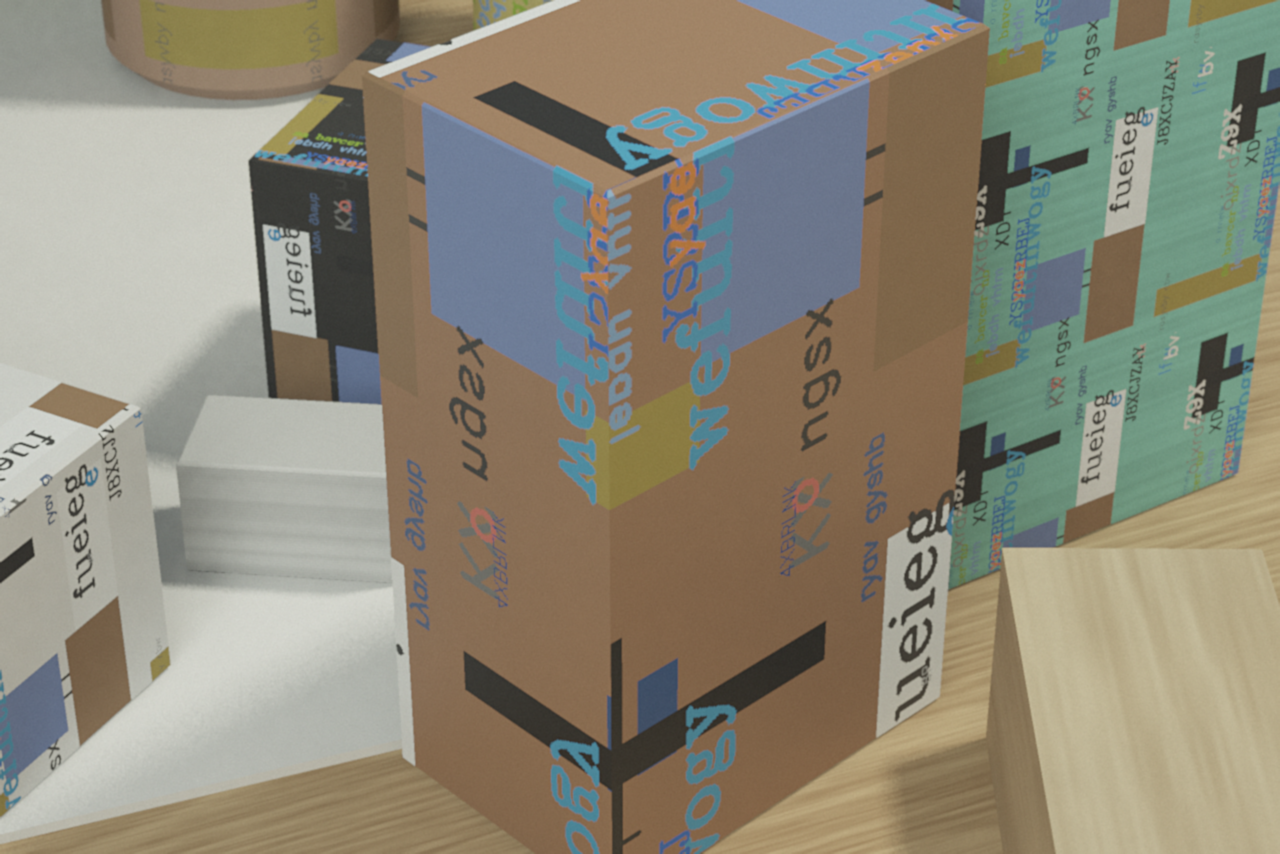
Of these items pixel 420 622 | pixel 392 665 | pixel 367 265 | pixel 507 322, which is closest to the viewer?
pixel 507 322

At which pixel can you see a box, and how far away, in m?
(670,399), 0.461 m

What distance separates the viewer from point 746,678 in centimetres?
51.0

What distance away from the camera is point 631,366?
0.450 meters

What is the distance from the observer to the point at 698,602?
0.490 metres

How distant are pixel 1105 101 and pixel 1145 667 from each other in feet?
0.398

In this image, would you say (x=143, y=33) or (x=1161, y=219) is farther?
(x=143, y=33)

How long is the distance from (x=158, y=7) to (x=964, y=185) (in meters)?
0.350

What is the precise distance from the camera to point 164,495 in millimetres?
622

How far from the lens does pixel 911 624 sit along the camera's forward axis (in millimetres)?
544

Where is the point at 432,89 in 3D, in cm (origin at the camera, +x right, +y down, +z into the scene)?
(-3.5, -5.7, 46.0)

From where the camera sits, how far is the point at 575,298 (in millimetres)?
445

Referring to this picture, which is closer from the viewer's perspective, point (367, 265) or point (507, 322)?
point (507, 322)

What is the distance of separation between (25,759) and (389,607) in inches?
3.54

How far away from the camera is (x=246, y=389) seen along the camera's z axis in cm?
66.0

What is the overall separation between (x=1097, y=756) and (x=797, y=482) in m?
0.072

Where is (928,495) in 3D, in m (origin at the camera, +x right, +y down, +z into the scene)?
(0.056, 0.013, 0.529)

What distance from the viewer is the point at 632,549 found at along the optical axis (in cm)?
47.0
